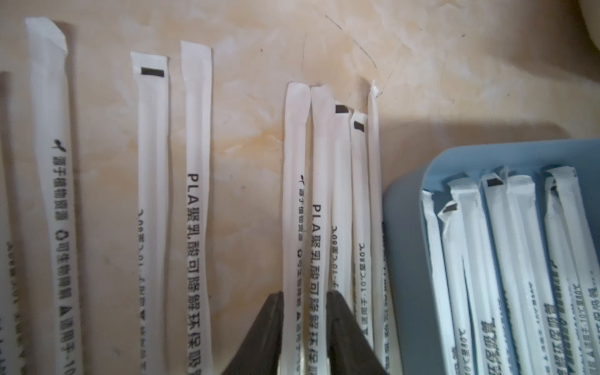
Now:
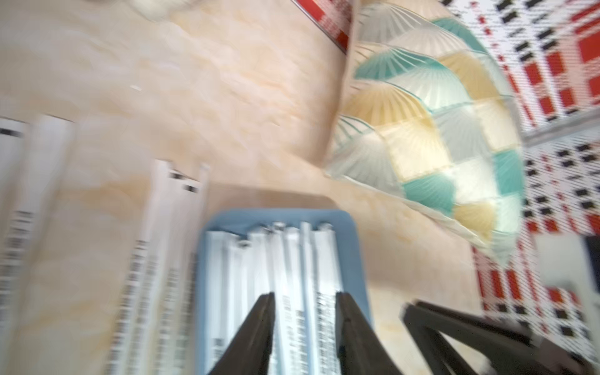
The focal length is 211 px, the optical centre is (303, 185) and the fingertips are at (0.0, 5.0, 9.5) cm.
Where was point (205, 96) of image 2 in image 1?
out of view
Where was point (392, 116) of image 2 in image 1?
out of view
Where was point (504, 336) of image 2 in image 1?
out of view
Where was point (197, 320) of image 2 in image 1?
[399, 316]
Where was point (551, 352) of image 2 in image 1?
out of view
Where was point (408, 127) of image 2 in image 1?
out of view
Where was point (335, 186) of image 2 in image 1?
[559, 101]
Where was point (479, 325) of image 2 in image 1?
out of view
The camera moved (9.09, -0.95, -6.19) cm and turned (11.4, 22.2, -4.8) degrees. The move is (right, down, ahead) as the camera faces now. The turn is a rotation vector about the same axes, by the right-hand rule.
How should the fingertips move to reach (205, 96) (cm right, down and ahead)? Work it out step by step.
Match in image 1: out of view, so can't triangulate
Depth ~ 23.8 cm
Right of the camera ~ -11.1 cm
Down from the camera ~ -9.4 cm
Offset = (right, down, depth) - fingertips = (-11.1, -9.4, 23.8) - (0.0, 5.0, 9.5) = (-11.1, -14.4, 14.3) cm
Would the fingertips close on that exact spot? no
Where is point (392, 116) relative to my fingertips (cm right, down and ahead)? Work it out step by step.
Match in image 1: out of view, so can't triangulate
Depth ~ 23.2 cm
Right of the camera ~ 9.8 cm
Down from the camera ~ -7.1 cm
Offset = (right, down, depth) - fingertips = (9.8, -7.1, 23.2) - (0.0, 5.0, 9.5) = (9.8, -12.1, 13.7) cm
Would the fingertips close on that exact spot? no
